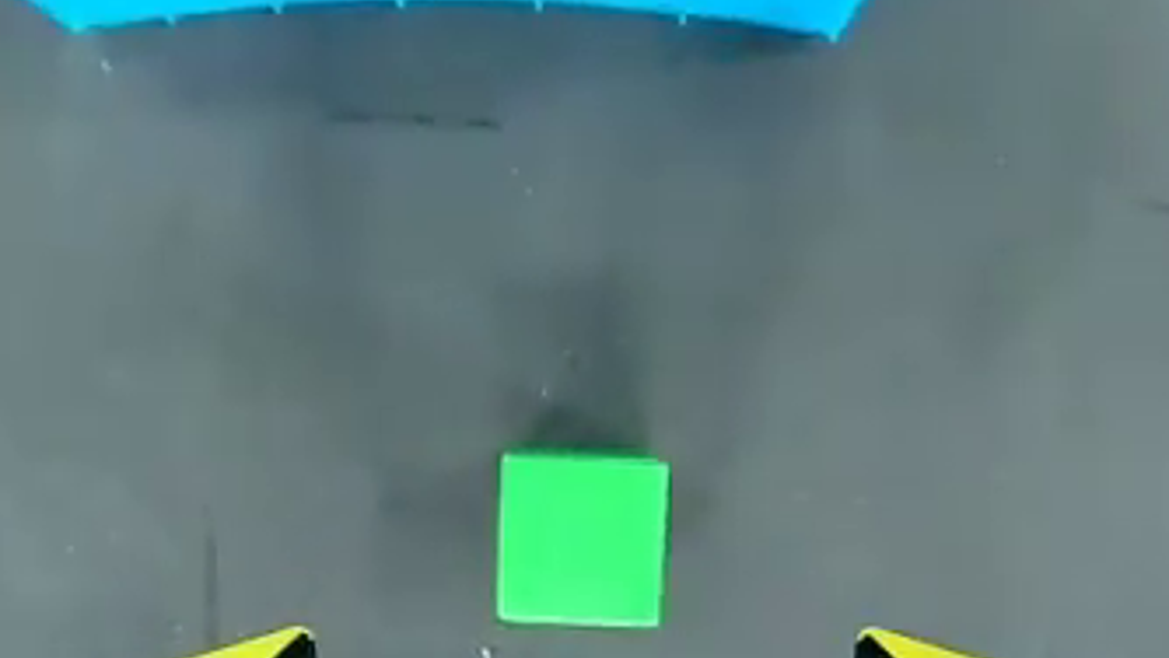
How far should the jaws open to grab the green cube at (x=582, y=512)? 2.9 cm
